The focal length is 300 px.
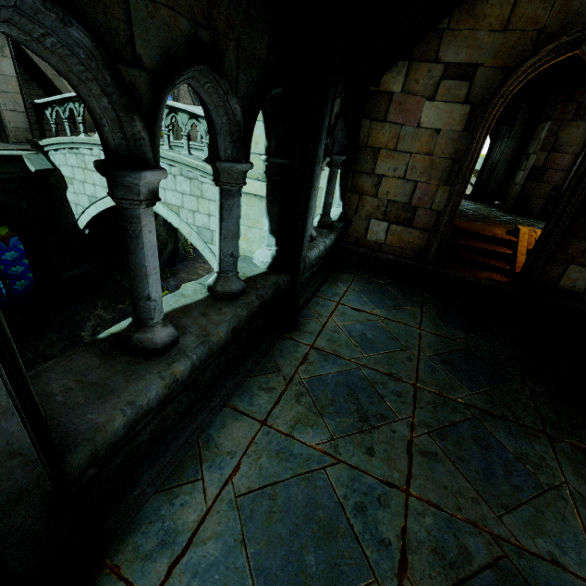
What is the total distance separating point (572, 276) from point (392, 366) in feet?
14.2

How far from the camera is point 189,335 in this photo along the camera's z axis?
7.79ft

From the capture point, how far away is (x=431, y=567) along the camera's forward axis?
2.05 metres

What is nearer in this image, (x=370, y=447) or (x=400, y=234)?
(x=370, y=447)

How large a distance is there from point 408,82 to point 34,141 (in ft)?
38.1

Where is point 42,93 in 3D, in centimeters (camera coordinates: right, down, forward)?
(-1062, -844, 1248)

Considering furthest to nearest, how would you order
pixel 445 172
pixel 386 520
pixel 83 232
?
pixel 83 232
pixel 445 172
pixel 386 520

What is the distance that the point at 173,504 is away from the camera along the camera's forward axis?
2180 millimetres

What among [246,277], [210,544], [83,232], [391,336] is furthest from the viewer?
[83,232]

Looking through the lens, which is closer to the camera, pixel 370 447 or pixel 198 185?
pixel 370 447

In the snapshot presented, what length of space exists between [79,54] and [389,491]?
3.36 meters

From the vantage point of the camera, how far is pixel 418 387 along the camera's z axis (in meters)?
3.57

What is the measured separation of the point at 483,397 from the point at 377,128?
497cm

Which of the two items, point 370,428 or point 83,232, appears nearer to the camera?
point 370,428

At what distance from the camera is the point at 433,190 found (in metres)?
5.75

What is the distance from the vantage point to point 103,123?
1.43 m

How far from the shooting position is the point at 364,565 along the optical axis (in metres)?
2.02

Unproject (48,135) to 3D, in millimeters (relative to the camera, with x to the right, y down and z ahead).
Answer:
(-9623, -6209, 11606)

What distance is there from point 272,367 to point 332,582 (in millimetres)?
1972

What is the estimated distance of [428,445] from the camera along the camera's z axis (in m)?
2.89

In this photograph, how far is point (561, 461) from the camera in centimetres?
293

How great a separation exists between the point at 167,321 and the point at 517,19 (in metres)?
6.47

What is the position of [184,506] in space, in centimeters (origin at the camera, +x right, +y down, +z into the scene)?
(-80, 157, 217)
